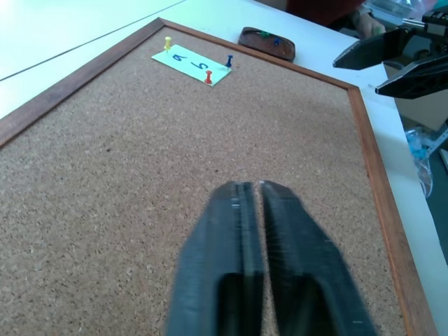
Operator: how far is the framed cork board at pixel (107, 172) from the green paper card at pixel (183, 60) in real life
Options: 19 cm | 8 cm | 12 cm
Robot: 19 cm
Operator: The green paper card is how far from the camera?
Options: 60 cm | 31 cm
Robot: 31 cm
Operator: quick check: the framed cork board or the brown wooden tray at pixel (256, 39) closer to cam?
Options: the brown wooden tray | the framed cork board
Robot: the framed cork board
